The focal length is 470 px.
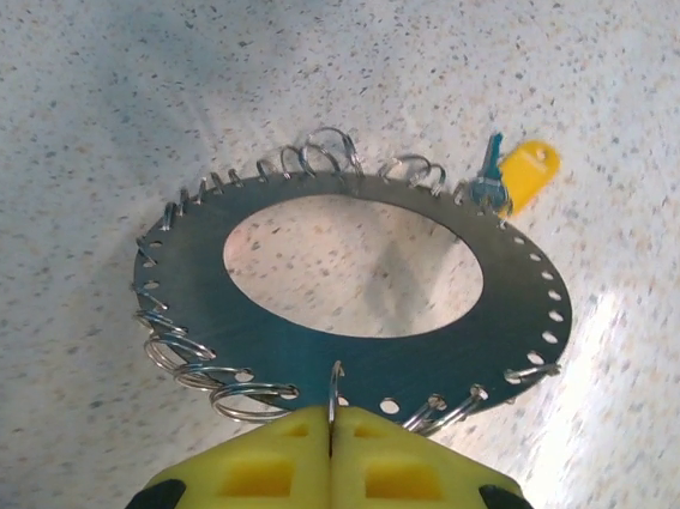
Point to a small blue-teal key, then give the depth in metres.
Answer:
(491, 174), 0.227 metres

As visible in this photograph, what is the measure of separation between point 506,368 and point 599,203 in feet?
0.474

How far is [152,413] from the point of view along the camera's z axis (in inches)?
7.70

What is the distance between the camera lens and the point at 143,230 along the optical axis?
216 mm

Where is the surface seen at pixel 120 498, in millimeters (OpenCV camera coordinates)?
(-91, 101, 187)

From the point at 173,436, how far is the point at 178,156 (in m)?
0.130

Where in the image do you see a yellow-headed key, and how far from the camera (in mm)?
(529, 173), 226 mm

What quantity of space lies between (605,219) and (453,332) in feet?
0.458

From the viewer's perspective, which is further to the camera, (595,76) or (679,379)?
(595,76)

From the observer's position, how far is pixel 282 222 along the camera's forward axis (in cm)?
22.0

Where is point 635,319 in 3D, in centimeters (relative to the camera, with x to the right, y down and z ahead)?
(13.3, 2.9, 21.2)

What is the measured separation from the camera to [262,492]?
0.240 ft

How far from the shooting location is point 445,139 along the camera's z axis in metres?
0.233

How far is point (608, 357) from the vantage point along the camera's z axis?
207mm

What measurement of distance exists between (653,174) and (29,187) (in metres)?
0.303

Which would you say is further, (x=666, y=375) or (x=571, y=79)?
(x=571, y=79)

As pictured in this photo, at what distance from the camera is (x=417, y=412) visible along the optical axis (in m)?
0.105

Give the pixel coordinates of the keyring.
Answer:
[361, 300]

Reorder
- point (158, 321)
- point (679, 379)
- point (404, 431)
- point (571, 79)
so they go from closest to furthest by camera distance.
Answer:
point (404, 431), point (158, 321), point (679, 379), point (571, 79)

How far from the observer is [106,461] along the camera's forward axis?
19.0 cm
